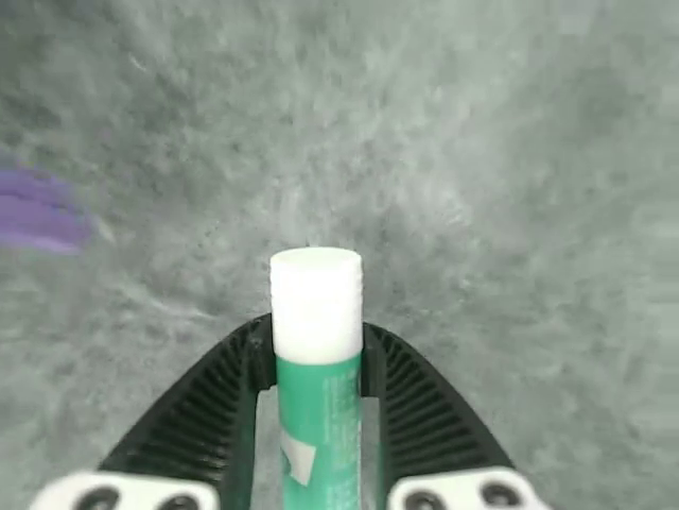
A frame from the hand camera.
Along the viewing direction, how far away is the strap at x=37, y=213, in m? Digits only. 0.140
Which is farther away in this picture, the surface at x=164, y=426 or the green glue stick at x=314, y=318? green glue stick at x=314, y=318
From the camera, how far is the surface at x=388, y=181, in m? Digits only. 0.152
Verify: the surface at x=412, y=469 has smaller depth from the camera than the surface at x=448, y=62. Yes
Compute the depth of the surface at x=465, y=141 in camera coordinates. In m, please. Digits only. 0.155
